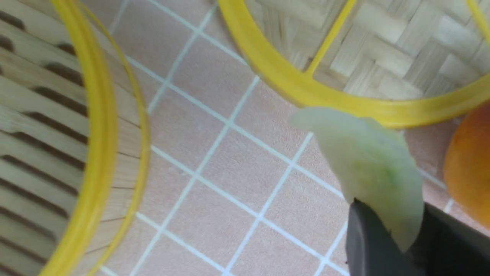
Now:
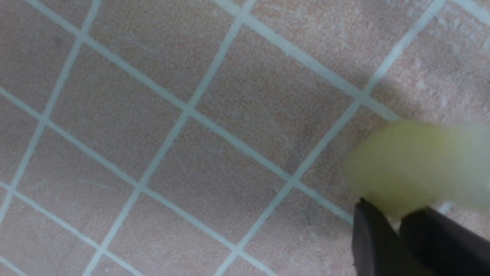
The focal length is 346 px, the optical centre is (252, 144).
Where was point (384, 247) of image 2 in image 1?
on the gripper
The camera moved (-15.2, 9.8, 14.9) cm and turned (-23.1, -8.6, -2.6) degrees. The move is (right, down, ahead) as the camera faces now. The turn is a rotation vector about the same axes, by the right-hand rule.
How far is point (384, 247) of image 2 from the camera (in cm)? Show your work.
In image 1: it moves with the camera, so can't triangulate
Estimated depth ~ 8.6 cm
